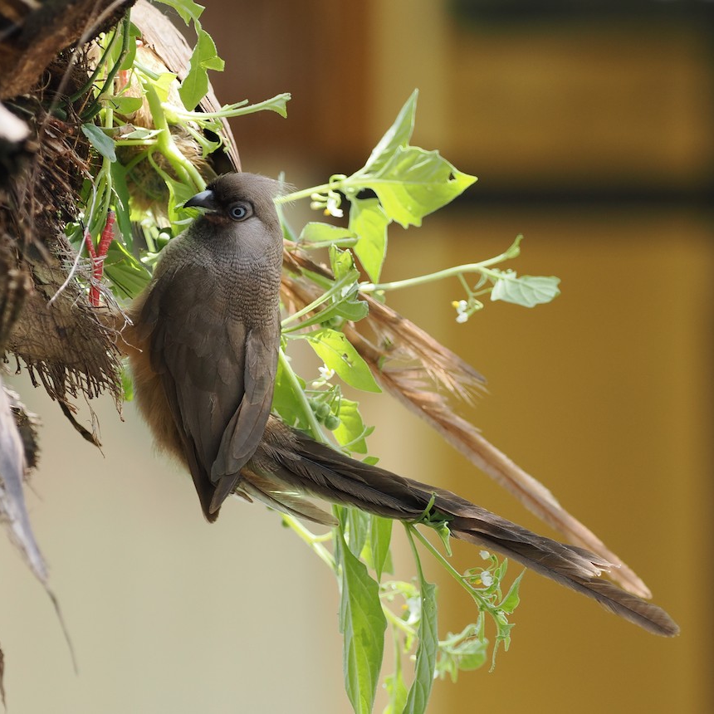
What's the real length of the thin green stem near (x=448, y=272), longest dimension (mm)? Roughly 64 mm.
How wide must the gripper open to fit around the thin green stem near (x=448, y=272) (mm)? Looks like 3 mm.
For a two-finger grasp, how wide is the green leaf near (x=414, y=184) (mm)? Roughly 31 mm.
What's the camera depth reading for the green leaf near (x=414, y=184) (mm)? Approximately 621 mm.
